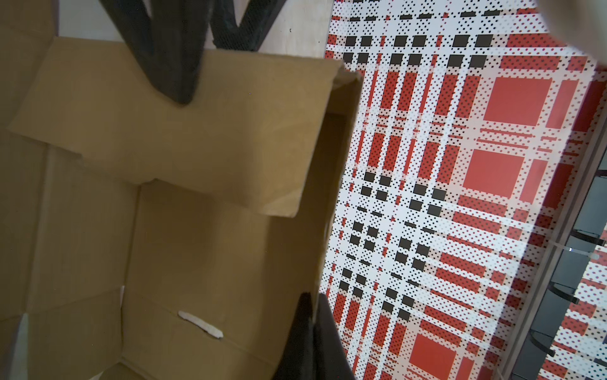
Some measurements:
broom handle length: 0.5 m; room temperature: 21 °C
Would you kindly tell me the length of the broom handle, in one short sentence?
The broom handle is 0.5 m long.

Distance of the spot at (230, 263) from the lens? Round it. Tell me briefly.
The depth is 14 cm.

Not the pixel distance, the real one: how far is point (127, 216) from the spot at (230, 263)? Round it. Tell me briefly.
Around 9 cm.

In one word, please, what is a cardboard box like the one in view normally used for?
Storage

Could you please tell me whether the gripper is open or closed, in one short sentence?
The gripper is open.

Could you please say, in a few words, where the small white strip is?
Inside the cardboard box

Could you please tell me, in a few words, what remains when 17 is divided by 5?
A remainder of 2

